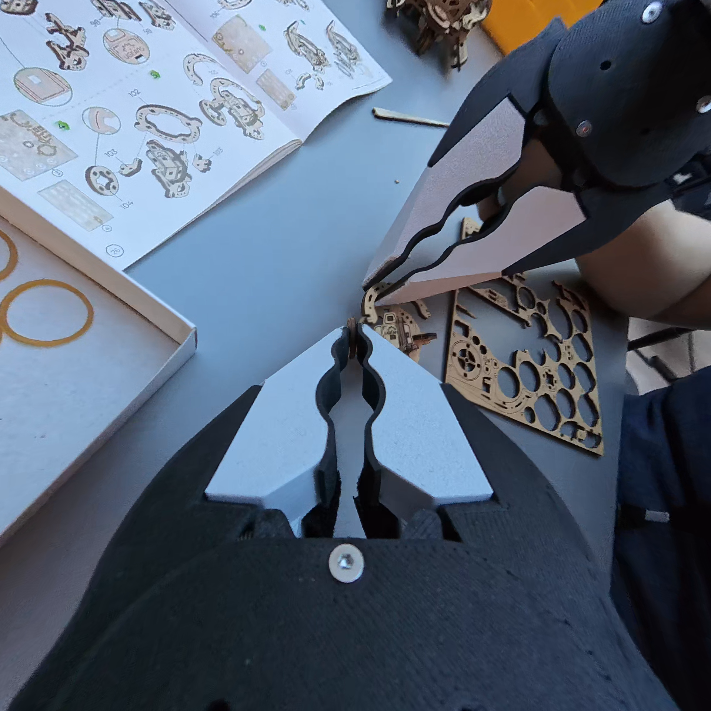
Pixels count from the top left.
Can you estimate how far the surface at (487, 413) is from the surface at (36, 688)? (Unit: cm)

22.5 cm

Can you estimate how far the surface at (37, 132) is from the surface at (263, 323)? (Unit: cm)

12.7 cm

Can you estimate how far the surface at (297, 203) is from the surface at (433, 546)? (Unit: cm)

19.7 cm

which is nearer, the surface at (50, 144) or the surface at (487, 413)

the surface at (50, 144)

